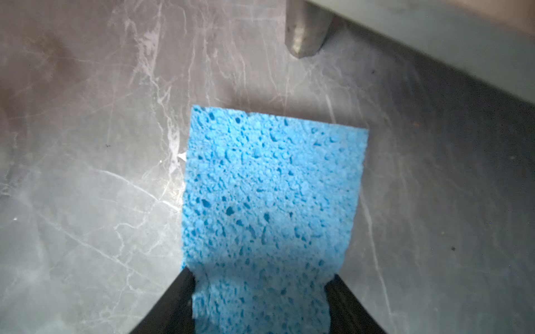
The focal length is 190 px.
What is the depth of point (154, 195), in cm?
11.9
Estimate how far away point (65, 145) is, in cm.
12.3
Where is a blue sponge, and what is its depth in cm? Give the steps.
Pixel: (274, 171)
Edge pixels: (182, 217), (349, 238)
Apparent size = sqrt((349 - 182)^2 + (238 - 217)^2) = 168 px
Real size: about 7.2 cm
Depth = focal length * real size / apparent size = 190 * 7.2 / 168 = 8.1 cm
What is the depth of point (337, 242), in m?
0.08
